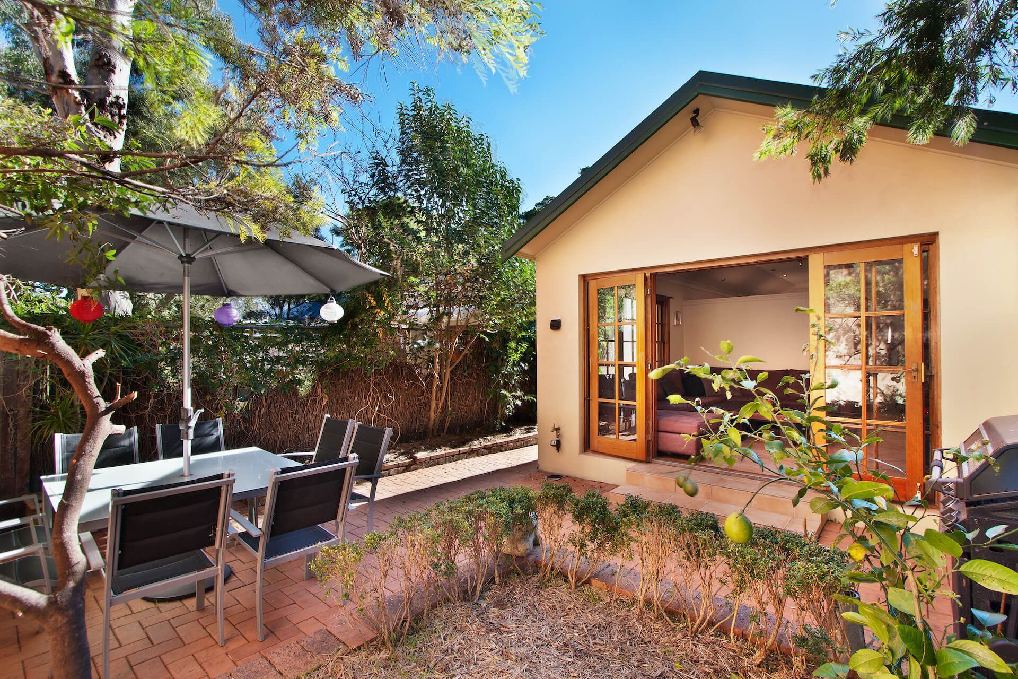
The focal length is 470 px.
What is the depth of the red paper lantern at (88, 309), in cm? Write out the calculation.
Endpoints: (68, 309), (104, 309)
Physical size ≈ 21.2 cm
Apparent size = 104 − 68 = 36 px
Depth = focal length × physical size / apparent size = 470 × 21.2 / 36 = 276.8 cm
